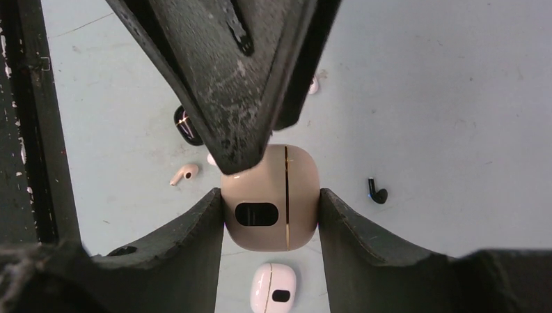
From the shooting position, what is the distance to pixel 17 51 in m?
0.28

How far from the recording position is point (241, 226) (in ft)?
0.43

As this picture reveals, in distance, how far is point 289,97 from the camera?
13.1 cm

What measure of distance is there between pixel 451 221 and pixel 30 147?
0.46m

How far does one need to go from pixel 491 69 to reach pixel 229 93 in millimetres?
412

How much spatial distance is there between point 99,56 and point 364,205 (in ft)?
1.03

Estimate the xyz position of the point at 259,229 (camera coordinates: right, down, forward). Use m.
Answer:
(-0.007, 0.033, 0.133)

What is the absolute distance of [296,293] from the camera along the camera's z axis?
1.063 ft

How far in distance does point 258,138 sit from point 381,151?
11.33 inches

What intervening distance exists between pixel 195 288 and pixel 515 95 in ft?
1.47

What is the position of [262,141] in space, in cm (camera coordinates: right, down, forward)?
(-0.4, -0.4, 8.3)

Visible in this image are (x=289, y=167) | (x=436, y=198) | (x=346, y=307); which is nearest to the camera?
(x=346, y=307)

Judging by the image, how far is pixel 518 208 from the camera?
1.236ft

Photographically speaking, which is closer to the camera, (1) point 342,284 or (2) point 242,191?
(1) point 342,284

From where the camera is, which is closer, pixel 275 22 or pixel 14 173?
pixel 275 22

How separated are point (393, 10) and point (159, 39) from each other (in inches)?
13.60

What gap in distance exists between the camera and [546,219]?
0.39m

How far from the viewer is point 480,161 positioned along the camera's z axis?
1.203 feet

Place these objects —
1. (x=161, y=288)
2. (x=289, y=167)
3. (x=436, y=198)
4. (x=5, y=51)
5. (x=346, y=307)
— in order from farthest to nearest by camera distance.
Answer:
(x=436, y=198)
(x=5, y=51)
(x=289, y=167)
(x=346, y=307)
(x=161, y=288)

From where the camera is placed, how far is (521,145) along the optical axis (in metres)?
0.38

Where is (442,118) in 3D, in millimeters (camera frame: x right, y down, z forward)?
(198, -45, 357)

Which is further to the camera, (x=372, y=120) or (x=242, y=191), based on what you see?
(x=372, y=120)

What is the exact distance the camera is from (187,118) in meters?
0.28
